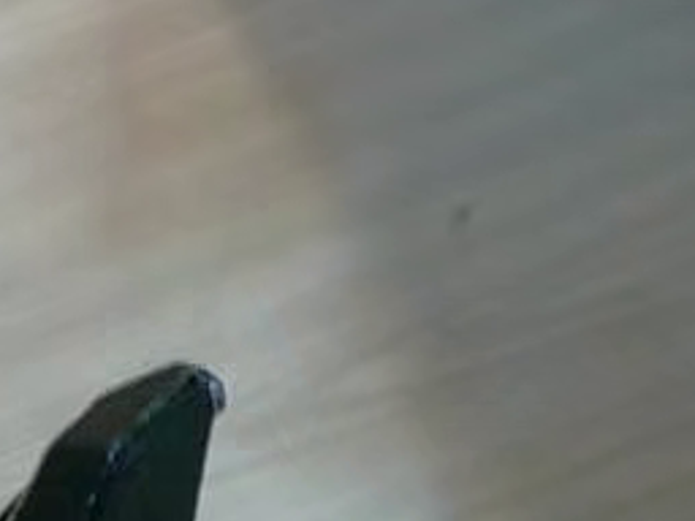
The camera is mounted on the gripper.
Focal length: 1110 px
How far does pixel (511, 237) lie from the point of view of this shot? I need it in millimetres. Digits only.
529
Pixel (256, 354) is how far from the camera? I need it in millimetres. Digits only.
540
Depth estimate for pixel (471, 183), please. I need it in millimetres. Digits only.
533
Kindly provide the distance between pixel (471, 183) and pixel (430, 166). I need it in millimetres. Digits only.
21
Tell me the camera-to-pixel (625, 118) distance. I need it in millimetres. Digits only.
526
